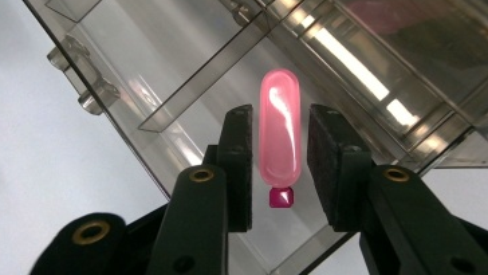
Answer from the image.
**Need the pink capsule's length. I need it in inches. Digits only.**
1.7

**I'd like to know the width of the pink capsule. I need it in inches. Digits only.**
0.5

